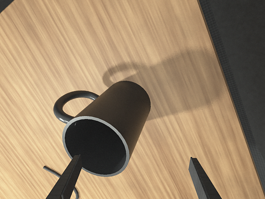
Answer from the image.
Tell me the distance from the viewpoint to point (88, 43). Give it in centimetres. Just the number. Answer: 24.6
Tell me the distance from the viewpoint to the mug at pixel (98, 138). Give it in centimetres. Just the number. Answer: 22.8
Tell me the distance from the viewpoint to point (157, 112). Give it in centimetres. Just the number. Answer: 25.8
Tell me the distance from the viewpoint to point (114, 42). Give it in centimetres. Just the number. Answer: 23.5
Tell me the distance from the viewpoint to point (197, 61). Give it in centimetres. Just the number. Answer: 21.6
